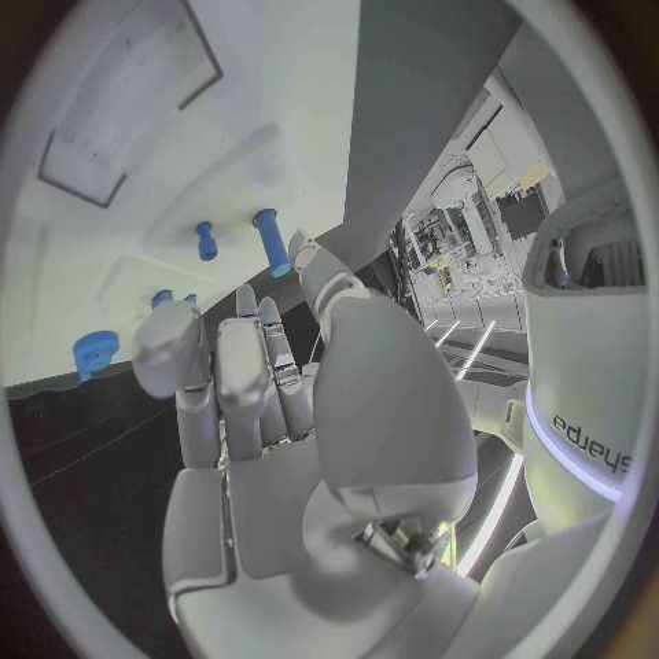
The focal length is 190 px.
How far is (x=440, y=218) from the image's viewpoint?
8.604 feet

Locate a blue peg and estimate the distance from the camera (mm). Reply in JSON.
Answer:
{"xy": [271, 242], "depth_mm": 136}

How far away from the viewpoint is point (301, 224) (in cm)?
19.6

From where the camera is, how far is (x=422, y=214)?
262.1 centimetres

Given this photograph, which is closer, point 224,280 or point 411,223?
point 224,280

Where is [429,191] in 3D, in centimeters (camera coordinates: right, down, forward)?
(150.0, -155.6, 209.3)

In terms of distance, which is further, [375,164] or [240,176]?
[375,164]

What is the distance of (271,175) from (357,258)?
42.4 cm

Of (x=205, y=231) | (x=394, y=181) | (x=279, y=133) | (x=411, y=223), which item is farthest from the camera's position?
(x=411, y=223)

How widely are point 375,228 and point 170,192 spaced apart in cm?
34.5

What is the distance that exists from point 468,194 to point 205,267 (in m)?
3.108

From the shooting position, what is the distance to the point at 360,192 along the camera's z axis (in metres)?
0.197

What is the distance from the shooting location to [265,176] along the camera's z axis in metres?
0.110

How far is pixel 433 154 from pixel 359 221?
13.9 cm

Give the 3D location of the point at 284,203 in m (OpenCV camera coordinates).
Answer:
(-0.034, -0.089, 0.149)

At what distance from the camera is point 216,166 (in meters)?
0.080

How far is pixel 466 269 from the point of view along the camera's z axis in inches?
101.26

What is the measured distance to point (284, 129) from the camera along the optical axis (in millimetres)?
85
